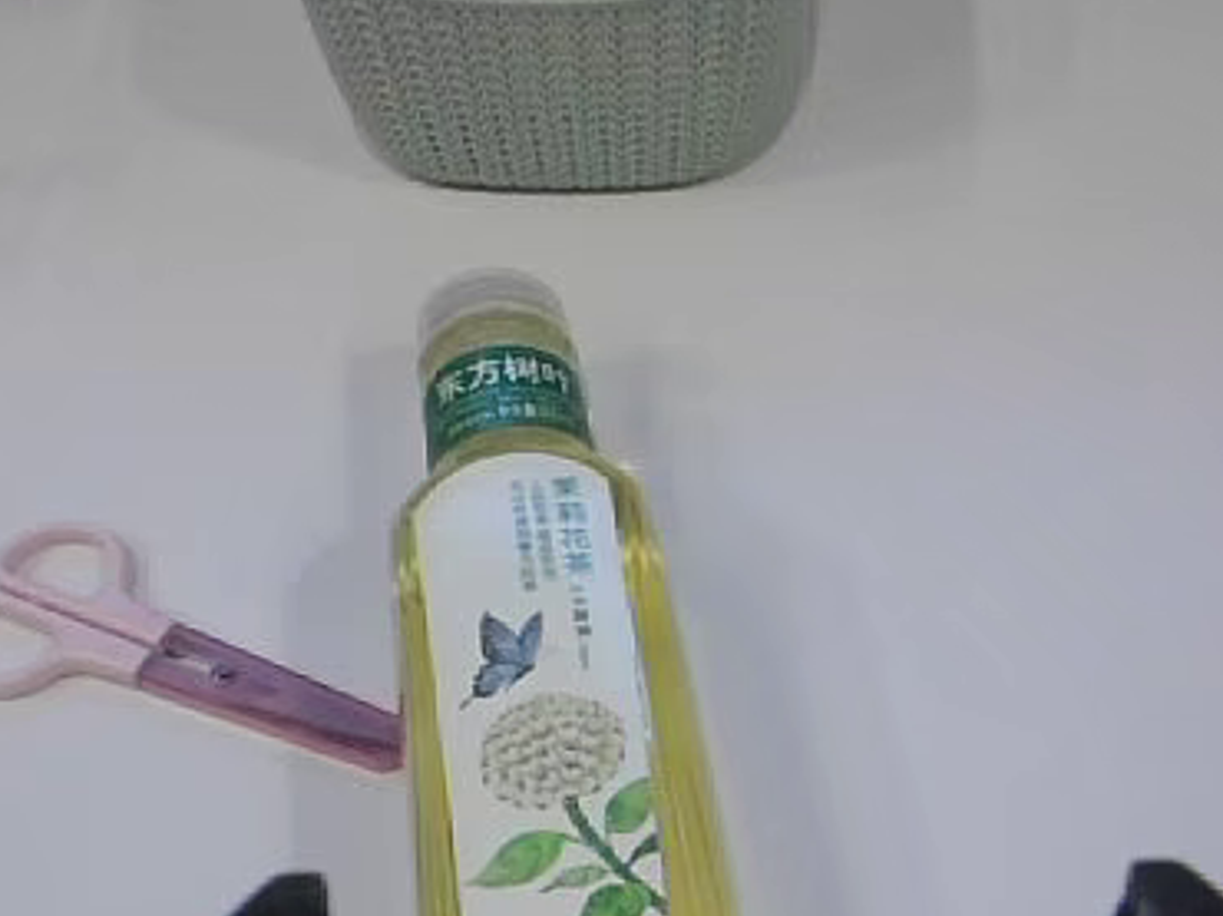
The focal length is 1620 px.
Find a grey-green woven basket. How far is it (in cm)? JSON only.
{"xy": [547, 41], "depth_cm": 44.5}
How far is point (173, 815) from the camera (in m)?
0.374
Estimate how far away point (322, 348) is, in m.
0.463
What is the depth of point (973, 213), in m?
0.498
